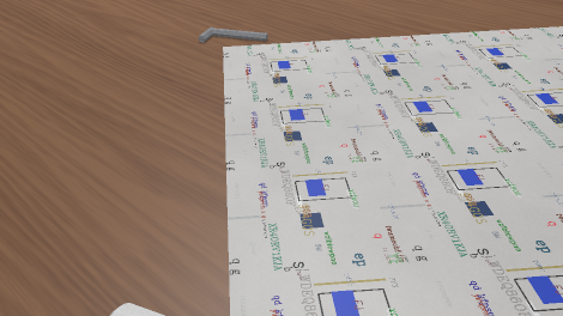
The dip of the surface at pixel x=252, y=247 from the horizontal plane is 0°.
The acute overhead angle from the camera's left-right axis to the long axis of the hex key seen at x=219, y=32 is 19°.
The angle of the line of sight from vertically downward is 58°.
